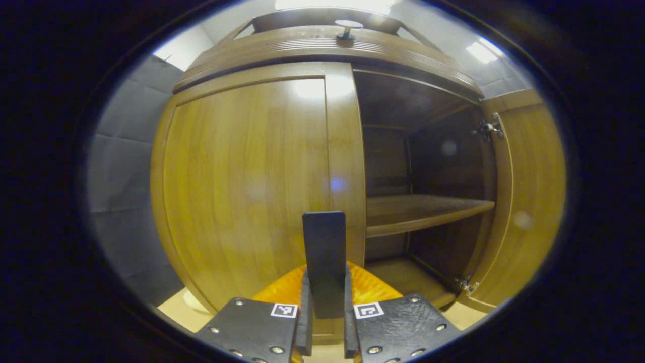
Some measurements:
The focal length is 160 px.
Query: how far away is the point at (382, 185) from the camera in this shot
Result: Approximately 44.0cm.
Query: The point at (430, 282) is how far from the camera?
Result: Approximately 25.8cm.
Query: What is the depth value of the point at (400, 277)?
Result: Approximately 31.3cm.
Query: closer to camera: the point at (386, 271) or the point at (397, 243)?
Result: The point at (386, 271).
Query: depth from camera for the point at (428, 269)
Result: Approximately 30.5cm.
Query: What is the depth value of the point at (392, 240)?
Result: Approximately 40.7cm.
